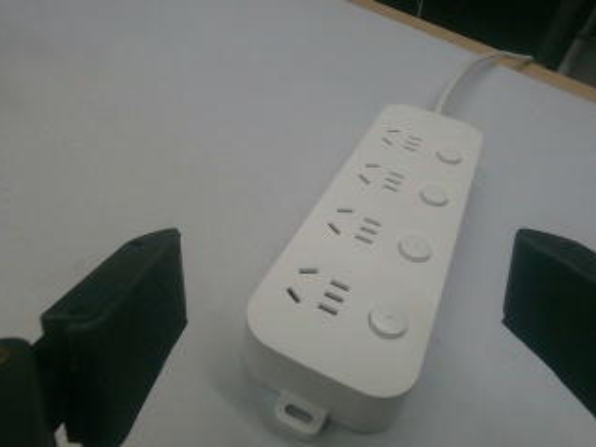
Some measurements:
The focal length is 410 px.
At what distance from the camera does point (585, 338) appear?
74mm.
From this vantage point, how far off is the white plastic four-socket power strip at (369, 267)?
170mm.
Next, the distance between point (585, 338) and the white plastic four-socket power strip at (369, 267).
98mm.
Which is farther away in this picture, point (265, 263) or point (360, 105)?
Point (360, 105).
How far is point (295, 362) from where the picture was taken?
138mm.
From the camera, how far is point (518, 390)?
172mm.
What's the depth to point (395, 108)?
269mm.
